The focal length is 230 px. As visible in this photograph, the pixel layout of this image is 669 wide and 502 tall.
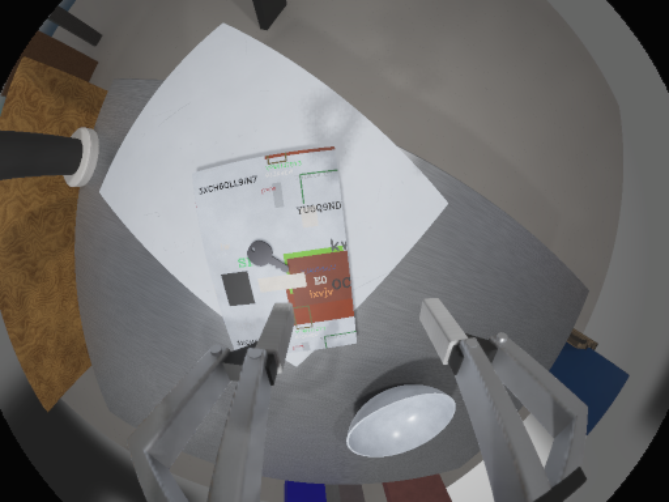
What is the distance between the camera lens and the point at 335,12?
88.4 centimetres

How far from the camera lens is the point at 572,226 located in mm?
1426

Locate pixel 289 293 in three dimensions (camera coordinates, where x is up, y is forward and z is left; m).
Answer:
(-0.045, 0.240, 0.048)

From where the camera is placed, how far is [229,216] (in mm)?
216

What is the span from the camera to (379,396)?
0.876 feet

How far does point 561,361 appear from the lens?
1060 millimetres

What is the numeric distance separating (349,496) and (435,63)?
3302mm

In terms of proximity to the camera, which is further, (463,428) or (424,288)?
(463,428)

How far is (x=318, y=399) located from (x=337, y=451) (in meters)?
0.19

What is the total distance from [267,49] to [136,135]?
19.3 centimetres

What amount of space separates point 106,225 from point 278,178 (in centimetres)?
26.6

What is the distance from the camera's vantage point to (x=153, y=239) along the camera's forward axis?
22.1cm

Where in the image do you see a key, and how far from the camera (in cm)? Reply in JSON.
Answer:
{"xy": [264, 255], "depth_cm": 22.5}

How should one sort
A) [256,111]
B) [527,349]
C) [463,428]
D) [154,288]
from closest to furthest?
1. [256,111]
2. [154,288]
3. [527,349]
4. [463,428]

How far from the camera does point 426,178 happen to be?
24.0cm

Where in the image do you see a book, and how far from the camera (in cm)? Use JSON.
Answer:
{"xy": [297, 237], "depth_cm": 22.8}

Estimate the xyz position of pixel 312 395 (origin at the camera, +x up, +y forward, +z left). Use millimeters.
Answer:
(-214, 294, 32)

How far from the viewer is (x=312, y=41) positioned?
93.5 cm

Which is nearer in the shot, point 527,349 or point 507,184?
point 527,349

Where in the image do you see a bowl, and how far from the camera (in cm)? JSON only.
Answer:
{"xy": [399, 420], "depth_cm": 32.0}
